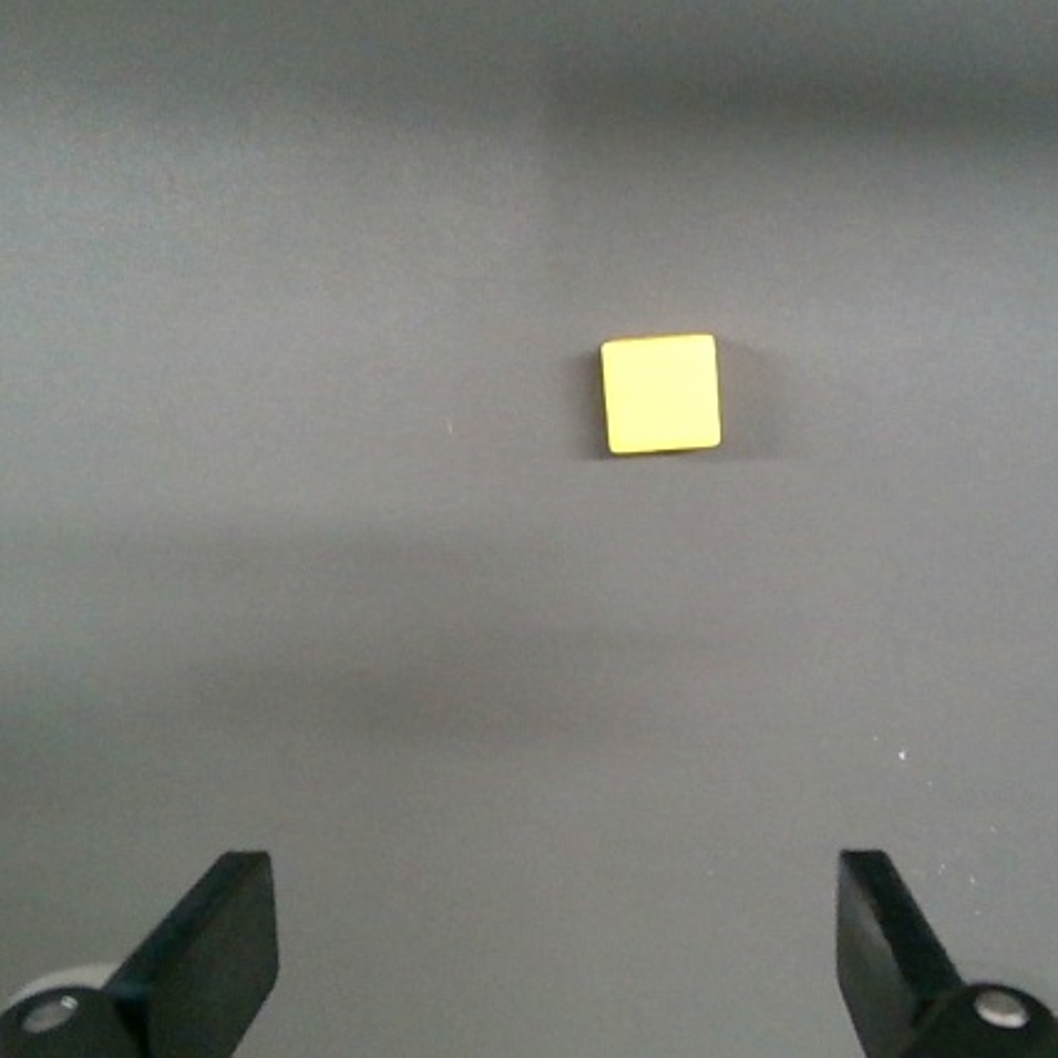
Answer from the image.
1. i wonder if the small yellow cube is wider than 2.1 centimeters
yep
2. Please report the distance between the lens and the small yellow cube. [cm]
43
